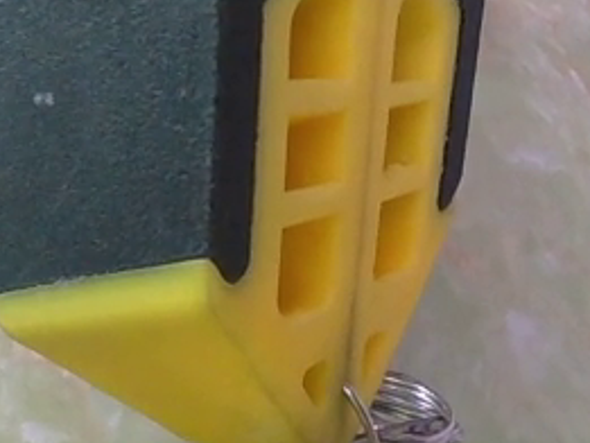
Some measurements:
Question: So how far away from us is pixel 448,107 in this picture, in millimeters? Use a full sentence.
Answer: The range from the camera to pixel 448,107 is 113 mm.

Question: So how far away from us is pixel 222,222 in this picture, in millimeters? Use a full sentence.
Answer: The range from the camera to pixel 222,222 is 78 mm.

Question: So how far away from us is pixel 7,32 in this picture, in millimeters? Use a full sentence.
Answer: The range from the camera to pixel 7,32 is 87 mm.

